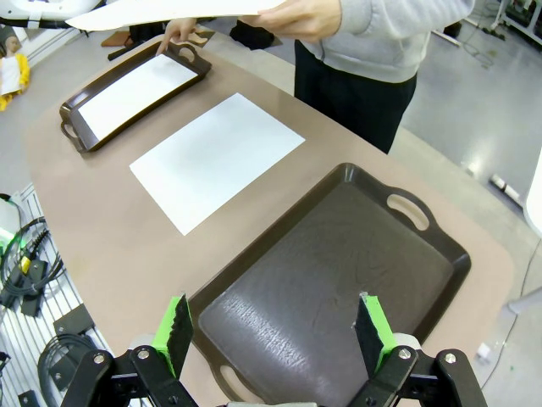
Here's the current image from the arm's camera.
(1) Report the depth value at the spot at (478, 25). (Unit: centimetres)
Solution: ~272.8 centimetres
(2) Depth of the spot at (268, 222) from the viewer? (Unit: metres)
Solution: ~0.508 metres
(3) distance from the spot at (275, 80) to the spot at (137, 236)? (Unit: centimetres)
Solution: ~186.1 centimetres
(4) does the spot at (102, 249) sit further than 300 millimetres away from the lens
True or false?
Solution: True
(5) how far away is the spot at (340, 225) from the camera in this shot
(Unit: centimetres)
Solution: ~49.1 centimetres
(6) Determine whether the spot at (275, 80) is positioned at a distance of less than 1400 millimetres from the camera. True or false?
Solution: False
